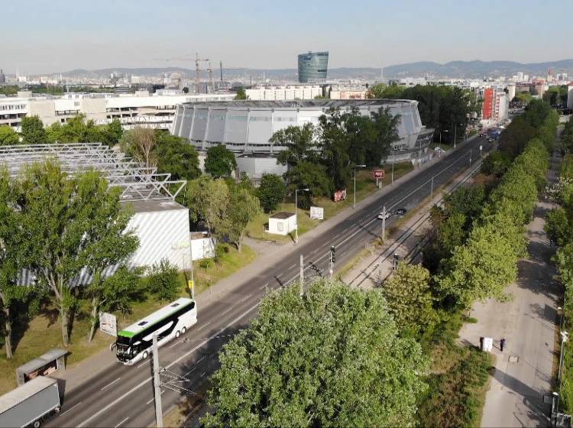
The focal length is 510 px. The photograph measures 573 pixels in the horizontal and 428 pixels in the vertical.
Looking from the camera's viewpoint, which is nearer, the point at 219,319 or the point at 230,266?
the point at 219,319

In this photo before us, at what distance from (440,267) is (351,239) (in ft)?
74.8

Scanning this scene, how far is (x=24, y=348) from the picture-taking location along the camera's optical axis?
40.8 metres

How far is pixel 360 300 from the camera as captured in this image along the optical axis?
2917 centimetres

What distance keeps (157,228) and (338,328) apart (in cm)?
3212

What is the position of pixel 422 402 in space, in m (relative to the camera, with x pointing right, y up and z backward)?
(8.91, -12.31, -33.09)

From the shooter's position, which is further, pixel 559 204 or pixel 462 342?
pixel 559 204

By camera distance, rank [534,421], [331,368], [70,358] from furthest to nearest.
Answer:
[70,358] > [534,421] > [331,368]

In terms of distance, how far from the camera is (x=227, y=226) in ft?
197

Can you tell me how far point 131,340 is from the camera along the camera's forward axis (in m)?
38.0

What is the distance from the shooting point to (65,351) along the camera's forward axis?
126 feet

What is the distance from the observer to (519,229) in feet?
180

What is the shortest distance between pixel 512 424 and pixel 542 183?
57.2 metres

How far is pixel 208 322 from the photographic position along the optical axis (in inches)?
1805

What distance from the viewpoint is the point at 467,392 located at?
112 feet

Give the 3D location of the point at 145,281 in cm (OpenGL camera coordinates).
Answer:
(-1467, -704, -5269)

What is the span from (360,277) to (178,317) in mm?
22010

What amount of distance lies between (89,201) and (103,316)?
1051 cm

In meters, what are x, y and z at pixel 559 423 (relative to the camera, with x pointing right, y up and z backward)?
(16.55, -12.71, -30.69)

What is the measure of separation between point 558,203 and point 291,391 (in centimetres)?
6992

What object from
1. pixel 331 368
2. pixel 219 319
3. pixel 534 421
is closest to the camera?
pixel 331 368

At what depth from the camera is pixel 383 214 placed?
68.6 metres

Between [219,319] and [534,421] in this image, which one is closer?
[534,421]
